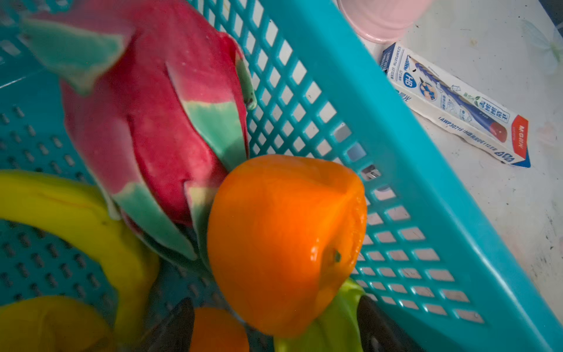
the dragon fruit at pixel 145,122 vs the spot at pixel 51,272 nearer camera ... the dragon fruit at pixel 145,122
est. distance the spot at pixel 51,272 to the dragon fruit at pixel 145,122 ... 13.2 cm
Distance (the spot at pixel 398,284, the spot at pixel 282,75) ... 12.1 cm
measured depth of the spot at pixel 398,284 ... 11.1 cm
the spot at pixel 282,75 distance from viewpoint ... 9.3 cm
